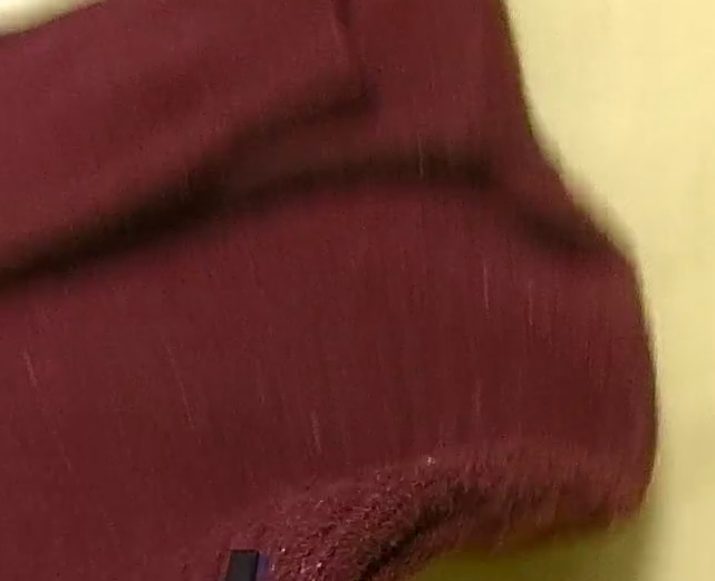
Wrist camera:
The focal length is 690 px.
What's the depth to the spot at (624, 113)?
approximately 0.265 m
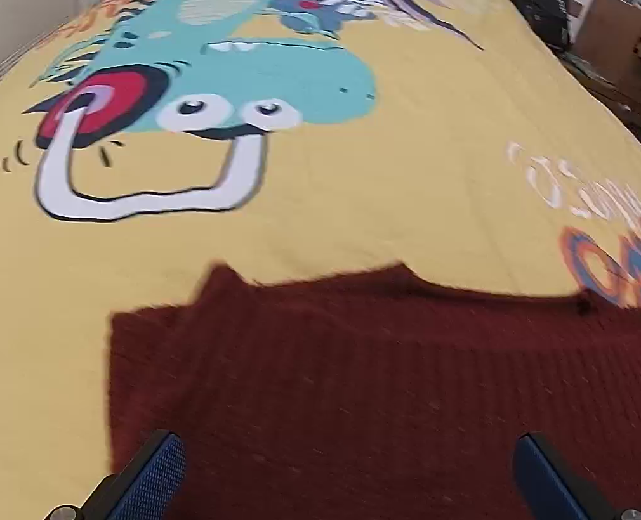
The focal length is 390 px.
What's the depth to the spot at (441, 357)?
approximately 0.226 m
